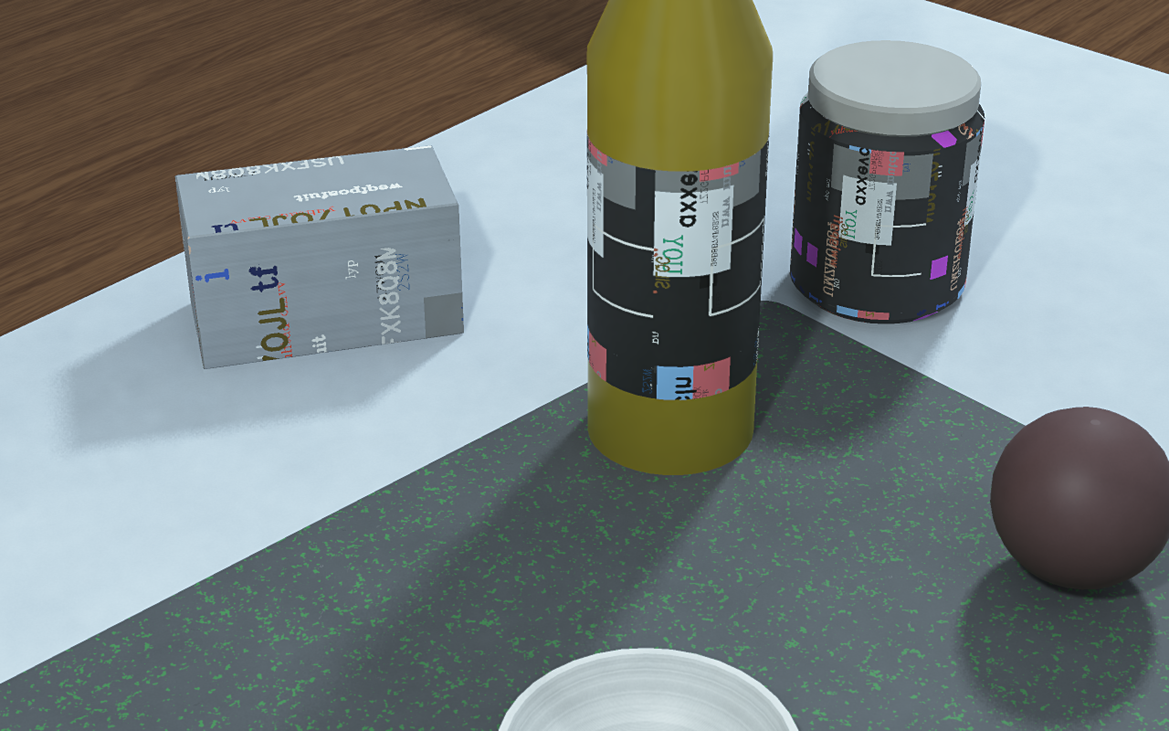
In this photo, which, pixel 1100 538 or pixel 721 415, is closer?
pixel 1100 538

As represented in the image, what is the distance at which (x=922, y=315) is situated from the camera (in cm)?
98.8

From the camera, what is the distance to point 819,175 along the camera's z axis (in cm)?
96.4

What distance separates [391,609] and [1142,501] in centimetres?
29.9

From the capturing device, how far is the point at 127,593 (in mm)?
818

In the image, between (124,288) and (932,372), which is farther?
(124,288)

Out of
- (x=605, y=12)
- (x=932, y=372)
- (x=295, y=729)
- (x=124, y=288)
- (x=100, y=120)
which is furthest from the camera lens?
(x=100, y=120)

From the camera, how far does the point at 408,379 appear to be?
3.124ft

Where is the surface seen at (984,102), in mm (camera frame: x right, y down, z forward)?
(242, -158, 1209)

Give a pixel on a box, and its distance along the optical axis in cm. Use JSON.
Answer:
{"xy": [321, 255], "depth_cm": 94.3}

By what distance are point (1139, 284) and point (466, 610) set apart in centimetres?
42.1

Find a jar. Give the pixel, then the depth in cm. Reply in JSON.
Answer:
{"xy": [886, 181], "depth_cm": 94.5}

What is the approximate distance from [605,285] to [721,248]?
0.054m

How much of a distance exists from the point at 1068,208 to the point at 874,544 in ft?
1.086

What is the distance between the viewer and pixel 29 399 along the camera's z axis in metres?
0.939

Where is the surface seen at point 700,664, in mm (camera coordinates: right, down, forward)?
(43, 110, 737)

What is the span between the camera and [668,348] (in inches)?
33.46

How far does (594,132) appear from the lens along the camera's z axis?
82.1 cm

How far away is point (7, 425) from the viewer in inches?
36.25
